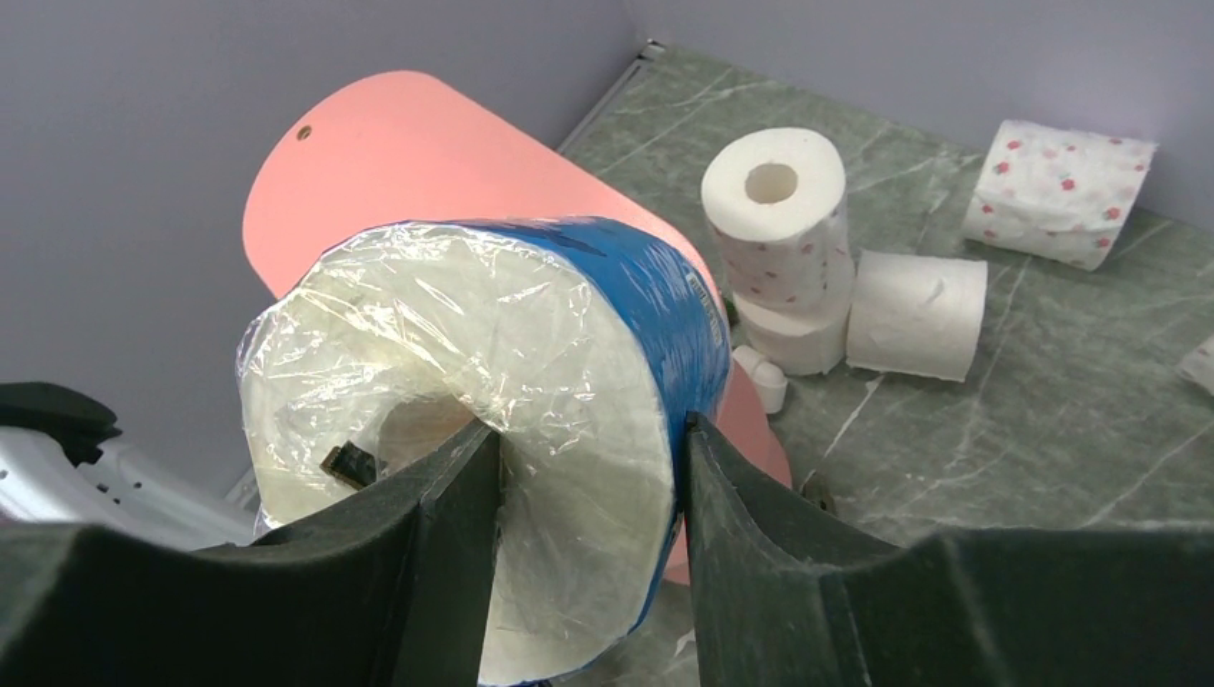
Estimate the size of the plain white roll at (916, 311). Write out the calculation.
True span ~ 10.3 cm
Edges: (909, 373), (924, 257)
Span in the image = sqrt((924 - 909)**2 + (373 - 257)**2) = 117 px
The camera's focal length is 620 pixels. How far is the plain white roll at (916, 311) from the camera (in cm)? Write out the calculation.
Distance from the camera = focal length * true span / span in the image = 620 * 10.3 / 117 = 54.6 cm
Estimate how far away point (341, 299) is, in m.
0.133
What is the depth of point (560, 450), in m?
0.127
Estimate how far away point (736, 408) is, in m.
0.434
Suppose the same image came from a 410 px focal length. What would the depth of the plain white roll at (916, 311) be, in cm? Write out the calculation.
Distance from the camera = focal length * true span / span in the image = 410 * 10.3 / 117 = 36.1 cm
